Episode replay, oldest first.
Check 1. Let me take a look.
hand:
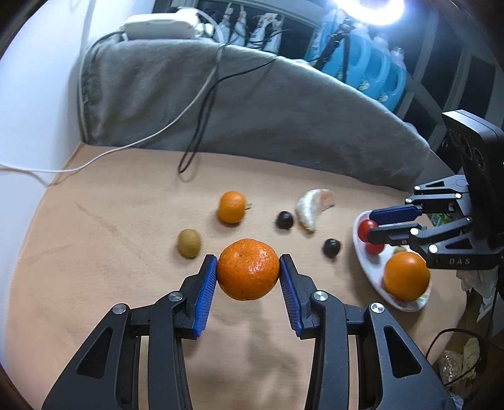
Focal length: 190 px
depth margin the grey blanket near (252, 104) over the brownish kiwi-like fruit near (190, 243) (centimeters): 10
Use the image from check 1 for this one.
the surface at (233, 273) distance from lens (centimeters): 10
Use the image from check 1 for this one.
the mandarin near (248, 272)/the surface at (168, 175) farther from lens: surface at (168, 175)
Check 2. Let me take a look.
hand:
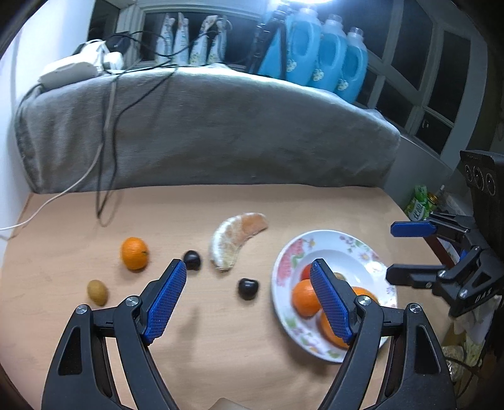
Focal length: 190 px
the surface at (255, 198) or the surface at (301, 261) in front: surface at (301, 261)
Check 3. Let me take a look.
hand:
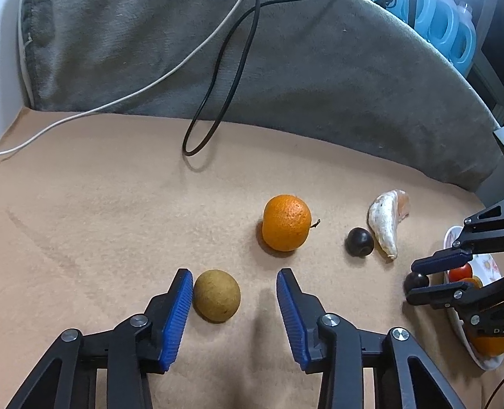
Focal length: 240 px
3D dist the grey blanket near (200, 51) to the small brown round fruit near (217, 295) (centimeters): 21
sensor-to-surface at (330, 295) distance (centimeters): 15
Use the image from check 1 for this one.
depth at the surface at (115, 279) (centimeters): 14
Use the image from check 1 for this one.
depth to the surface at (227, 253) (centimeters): 11
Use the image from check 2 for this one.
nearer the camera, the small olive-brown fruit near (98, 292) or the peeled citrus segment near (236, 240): small olive-brown fruit
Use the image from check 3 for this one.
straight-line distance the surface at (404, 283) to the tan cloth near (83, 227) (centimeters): 25
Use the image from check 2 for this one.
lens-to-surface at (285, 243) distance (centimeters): 27
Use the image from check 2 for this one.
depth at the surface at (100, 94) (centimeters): 17
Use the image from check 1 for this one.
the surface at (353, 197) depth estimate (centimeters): 35
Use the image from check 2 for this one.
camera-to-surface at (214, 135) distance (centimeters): 27
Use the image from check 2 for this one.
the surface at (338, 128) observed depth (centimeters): 31
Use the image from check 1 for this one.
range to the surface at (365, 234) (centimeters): 16
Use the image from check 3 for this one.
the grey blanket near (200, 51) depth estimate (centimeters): 19
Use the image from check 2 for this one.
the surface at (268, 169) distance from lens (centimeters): 34
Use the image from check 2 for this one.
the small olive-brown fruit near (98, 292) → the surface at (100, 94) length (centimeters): 25
